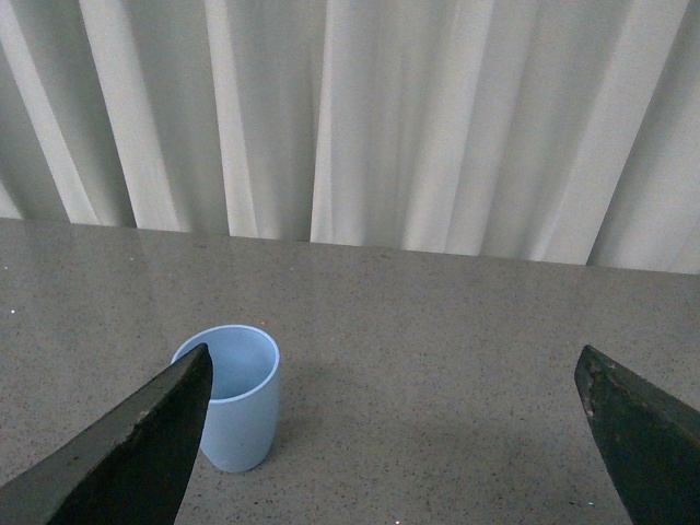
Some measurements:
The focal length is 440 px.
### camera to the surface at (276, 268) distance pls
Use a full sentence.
From the viewpoint of this photo, the surface at (276, 268) is 629 millimetres away.

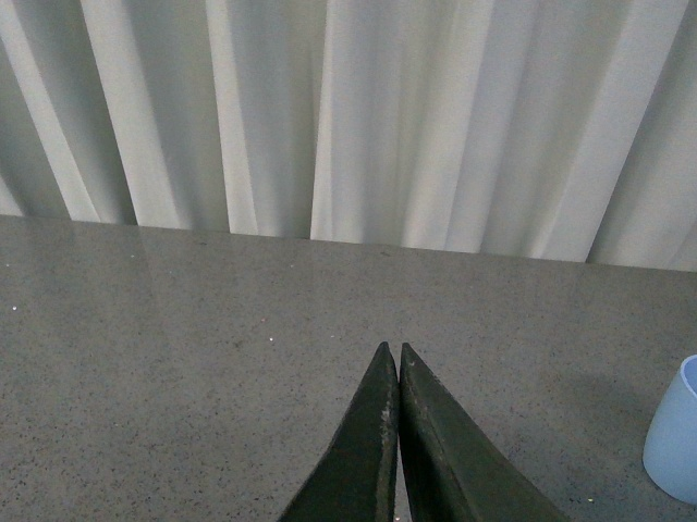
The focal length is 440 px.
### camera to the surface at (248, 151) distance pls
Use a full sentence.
From the viewpoint of this photo, the surface at (248, 151) is 587 millimetres away.

